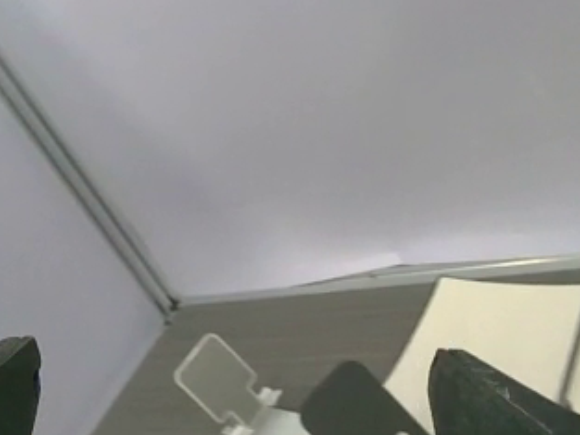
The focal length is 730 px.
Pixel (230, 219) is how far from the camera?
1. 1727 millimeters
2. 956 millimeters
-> 2
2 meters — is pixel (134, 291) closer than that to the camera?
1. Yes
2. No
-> 1
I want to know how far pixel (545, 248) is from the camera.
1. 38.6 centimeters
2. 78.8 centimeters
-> 2
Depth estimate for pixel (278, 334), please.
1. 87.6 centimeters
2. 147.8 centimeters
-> 1
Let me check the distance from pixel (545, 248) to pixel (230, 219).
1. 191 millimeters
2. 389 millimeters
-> 2
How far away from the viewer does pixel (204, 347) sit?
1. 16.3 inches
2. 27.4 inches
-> 2
